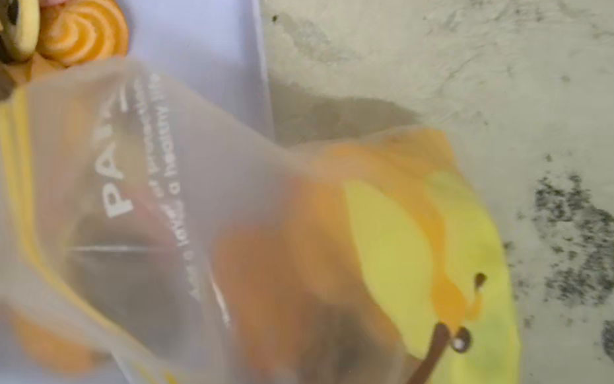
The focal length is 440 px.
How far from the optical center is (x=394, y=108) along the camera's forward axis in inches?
8.64

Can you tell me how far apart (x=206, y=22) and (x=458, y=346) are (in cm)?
14.5

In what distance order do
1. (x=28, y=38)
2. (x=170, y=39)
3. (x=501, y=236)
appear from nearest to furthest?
(x=28, y=38), (x=170, y=39), (x=501, y=236)

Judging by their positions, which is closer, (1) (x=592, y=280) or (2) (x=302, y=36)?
(2) (x=302, y=36)

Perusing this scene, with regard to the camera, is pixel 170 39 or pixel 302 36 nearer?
pixel 170 39

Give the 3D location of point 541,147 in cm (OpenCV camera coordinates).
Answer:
(10.5, -2.0, 24.7)

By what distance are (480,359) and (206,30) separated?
14.8cm

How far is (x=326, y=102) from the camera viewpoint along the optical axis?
20.6 cm

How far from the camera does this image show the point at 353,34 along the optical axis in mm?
218

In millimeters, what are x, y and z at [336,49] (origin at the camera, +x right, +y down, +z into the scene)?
(11, -60, 212)

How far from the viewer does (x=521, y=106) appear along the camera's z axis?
24.7cm

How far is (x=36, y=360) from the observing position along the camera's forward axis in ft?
0.447

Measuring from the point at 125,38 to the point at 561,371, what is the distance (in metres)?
0.228

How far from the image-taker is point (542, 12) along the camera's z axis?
0.263 metres

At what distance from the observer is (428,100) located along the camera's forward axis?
22.7cm

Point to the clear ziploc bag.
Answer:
(174, 236)

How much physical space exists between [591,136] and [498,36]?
0.064 meters

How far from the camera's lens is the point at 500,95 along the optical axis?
24.4 cm
